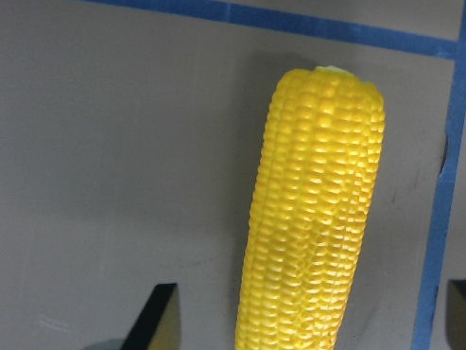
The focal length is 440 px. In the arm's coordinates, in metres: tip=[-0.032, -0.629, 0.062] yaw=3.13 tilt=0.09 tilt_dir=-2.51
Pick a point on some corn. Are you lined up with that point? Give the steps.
Corn: at (323, 132)
Going straight down, the gripper lands at: (304, 279)
Offset right in the image ≈ 0.008 m
Offset up in the image ≈ 0.058 m
Image right, in the arm's axes = (cos(yaw), sin(yaw)) = (cos(3.13), sin(3.13)) = (-1.000, 0.012)
Image up, in the arm's axes = (-sin(yaw), cos(yaw)) = (-0.012, -1.000)
Move = offset right * image right + offset up * image up = 0.008 * (-1.000, 0.012) + 0.058 * (-0.012, -1.000) = (-0.009, -0.058) m
New position = tip + move = (-0.032, -0.629) + (-0.009, -0.058) = (-0.041, -0.687) m
Length of the move = sqrt((-0.009)^2 + (-0.058)^2) = 0.059 m
Lined up (within 0.02 m)? 0.059 >= 0.02, so no
